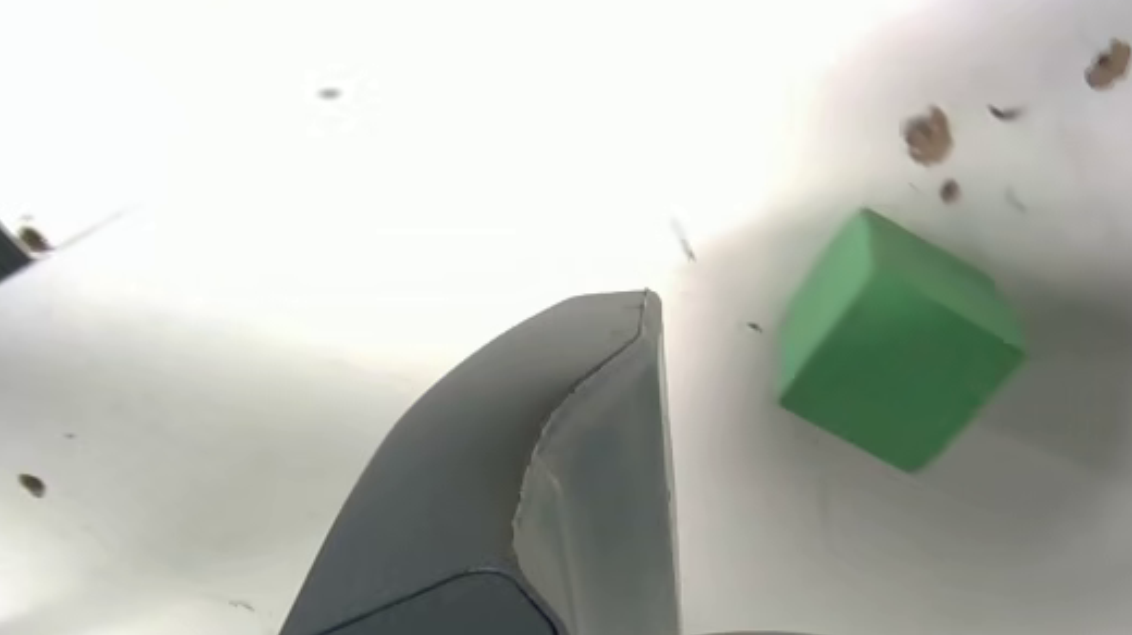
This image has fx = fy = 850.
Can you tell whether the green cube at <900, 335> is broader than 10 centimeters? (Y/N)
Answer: N
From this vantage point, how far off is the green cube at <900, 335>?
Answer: Maybe 7.2 inches.
